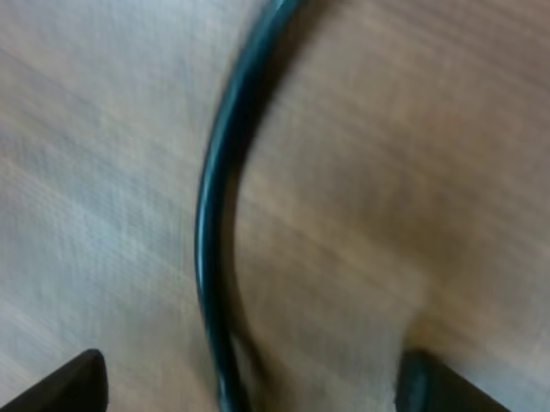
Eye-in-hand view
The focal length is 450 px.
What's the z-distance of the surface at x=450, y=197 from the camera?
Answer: Roughly 8.5 centimeters.
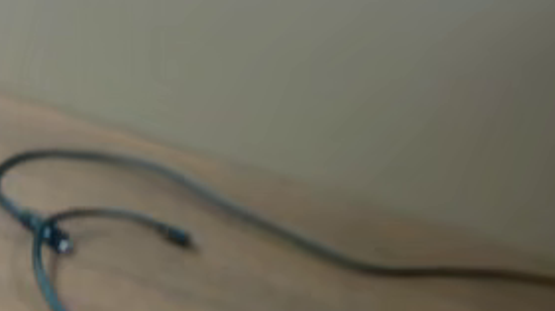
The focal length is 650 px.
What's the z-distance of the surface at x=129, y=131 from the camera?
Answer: Roughly 62.4 centimeters.
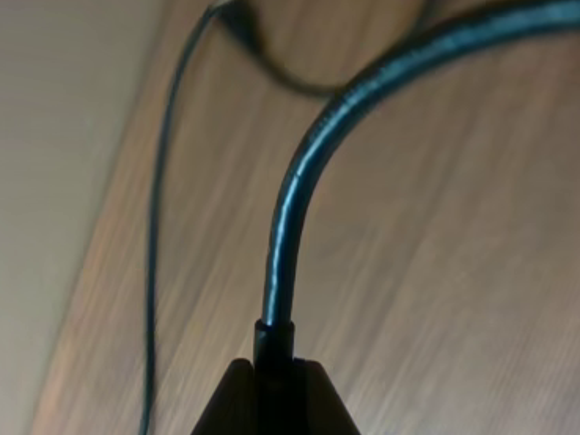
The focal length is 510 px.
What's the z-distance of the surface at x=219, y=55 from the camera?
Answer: Roughly 34.6 centimeters.
